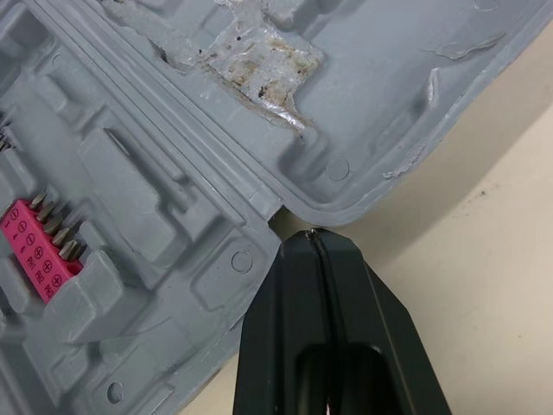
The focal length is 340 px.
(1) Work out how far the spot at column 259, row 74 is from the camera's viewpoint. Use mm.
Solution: The spot at column 259, row 74 sits about 129 millimeters away.
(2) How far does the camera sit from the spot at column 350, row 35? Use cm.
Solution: About 12.2 centimeters.
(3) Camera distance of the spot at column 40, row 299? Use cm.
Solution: Roughly 13.5 centimeters.
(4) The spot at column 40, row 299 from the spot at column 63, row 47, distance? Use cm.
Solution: Looks like 11.9 centimeters.
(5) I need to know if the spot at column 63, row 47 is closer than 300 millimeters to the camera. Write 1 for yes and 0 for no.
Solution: 1
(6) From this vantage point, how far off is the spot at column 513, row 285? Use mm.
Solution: Close to 99 millimeters.
